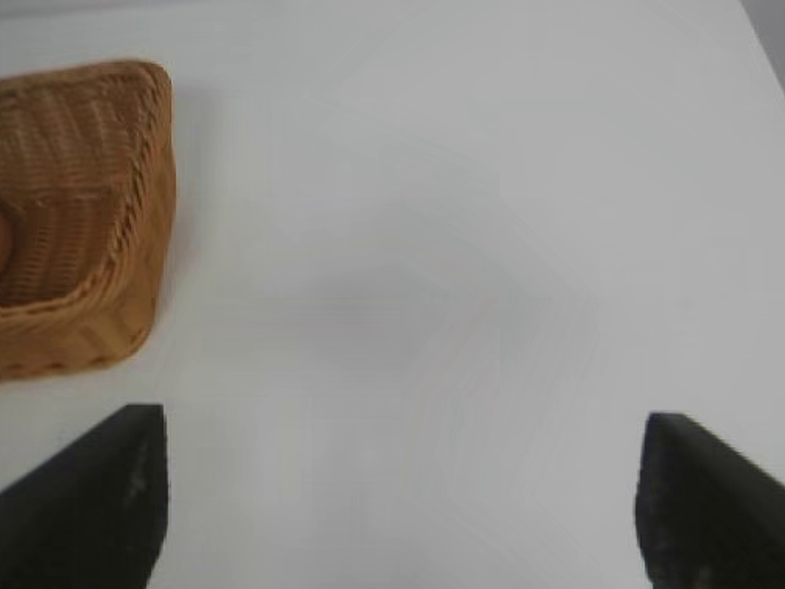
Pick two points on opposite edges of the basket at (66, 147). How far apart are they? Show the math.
Physical size ~ 18.0 cm
Edges: (38, 74), (38, 374)
Size in pixels = 374 - 74 = 300 px
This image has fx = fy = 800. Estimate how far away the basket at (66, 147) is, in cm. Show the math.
Depth = focal length * physical size / size in pixels = 800 * 18.0 / 300 = 48.0 cm
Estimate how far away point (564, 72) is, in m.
0.581
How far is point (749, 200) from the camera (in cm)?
47.6
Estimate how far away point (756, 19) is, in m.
0.642
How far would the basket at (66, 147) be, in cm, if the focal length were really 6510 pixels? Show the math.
Depth = focal length * physical size / size in pixels = 6510 * 18.0 / 300 = 390.6 cm
